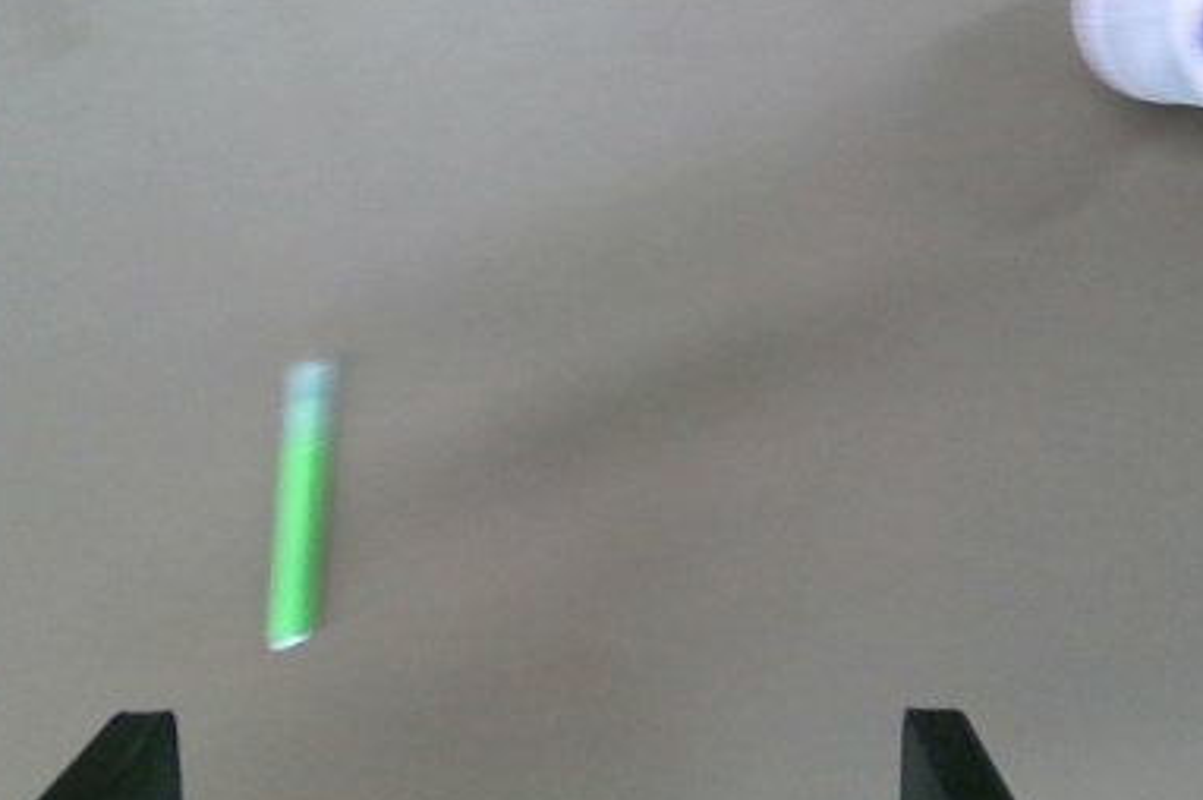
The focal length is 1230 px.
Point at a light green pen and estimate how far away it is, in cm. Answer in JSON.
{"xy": [313, 379], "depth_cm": 53.0}
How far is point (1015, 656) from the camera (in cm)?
56.9
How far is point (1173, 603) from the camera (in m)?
0.567
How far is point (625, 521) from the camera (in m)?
0.550
